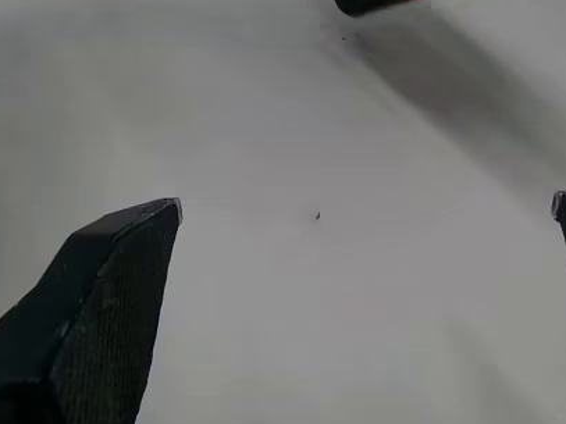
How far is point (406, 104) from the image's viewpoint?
0.966 feet

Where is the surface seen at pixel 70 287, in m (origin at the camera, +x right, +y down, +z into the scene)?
(-0.026, 0.009, 0.070)

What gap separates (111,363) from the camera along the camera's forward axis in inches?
2.91

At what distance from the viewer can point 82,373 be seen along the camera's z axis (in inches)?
2.62

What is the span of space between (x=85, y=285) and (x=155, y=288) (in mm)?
23

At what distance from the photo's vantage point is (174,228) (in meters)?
0.10

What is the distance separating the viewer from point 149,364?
3.52 inches

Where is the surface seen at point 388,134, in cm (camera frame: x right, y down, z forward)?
(5.6, -4.1, 28.4)

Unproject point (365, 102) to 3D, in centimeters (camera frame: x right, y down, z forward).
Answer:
(4.5, -6.0, 29.5)

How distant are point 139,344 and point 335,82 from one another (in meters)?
0.24

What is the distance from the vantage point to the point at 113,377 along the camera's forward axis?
7.4cm

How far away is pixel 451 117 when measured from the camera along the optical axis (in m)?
0.29

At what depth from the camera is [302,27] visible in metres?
0.32

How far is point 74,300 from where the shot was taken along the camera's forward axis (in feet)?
0.22
